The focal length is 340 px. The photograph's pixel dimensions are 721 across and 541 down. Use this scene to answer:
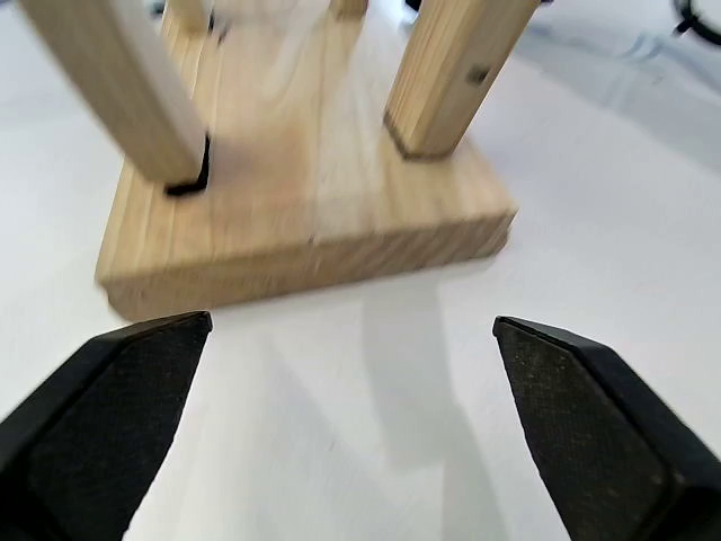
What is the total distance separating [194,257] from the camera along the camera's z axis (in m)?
0.109

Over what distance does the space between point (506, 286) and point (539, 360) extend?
2.41 inches

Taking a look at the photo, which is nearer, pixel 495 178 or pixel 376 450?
pixel 376 450

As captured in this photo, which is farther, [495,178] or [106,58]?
[495,178]

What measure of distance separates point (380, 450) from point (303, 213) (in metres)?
0.081

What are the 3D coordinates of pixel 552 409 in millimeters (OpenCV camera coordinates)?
(39, 23, 70)

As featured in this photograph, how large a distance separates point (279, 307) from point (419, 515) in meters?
0.078

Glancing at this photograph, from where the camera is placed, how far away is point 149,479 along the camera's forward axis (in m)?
0.071

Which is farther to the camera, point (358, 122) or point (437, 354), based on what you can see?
point (358, 122)

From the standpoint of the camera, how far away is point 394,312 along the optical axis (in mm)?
124

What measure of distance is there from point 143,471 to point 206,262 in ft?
0.204

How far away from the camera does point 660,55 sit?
25.7cm

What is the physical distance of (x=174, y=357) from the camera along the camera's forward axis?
81mm

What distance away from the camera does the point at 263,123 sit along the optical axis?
0.492ft

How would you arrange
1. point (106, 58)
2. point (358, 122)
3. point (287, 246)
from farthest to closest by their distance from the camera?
point (358, 122) > point (287, 246) > point (106, 58)

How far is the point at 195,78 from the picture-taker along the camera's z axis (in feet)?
0.556

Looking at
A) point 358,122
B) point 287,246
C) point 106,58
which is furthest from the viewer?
point 358,122

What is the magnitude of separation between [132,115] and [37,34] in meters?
0.026

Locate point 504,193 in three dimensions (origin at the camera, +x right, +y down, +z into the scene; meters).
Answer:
(0.055, -0.039, 0.132)

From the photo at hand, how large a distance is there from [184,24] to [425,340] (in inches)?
8.77

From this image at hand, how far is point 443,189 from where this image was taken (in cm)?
13.1

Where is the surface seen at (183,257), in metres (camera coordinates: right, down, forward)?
(-0.056, -0.012, 0.109)

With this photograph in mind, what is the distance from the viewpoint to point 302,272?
12.4cm
